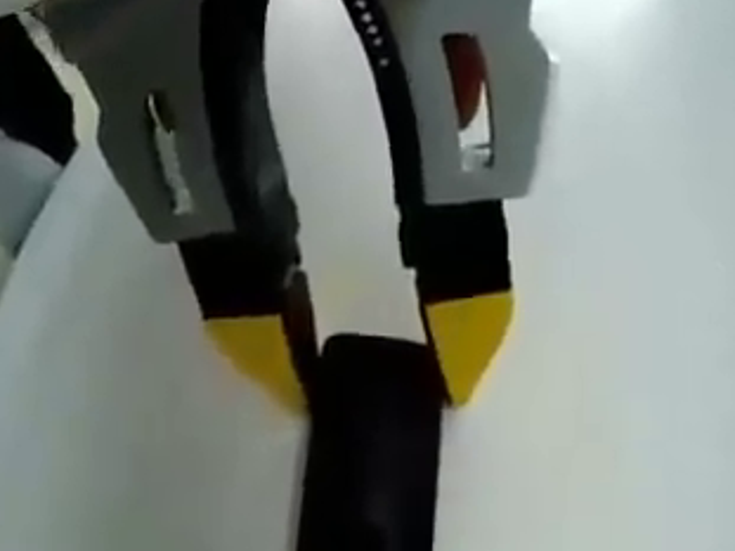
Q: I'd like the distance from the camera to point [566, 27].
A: About 255mm from the camera.
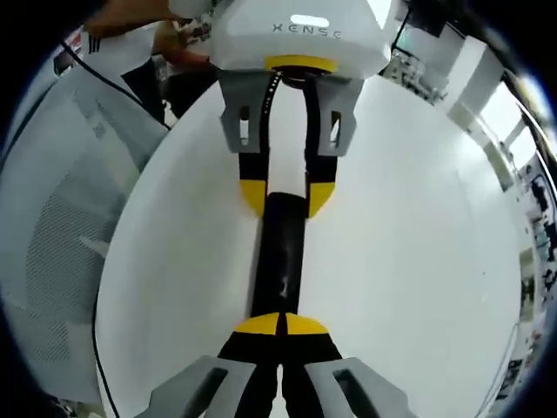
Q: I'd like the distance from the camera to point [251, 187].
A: About 143mm from the camera.
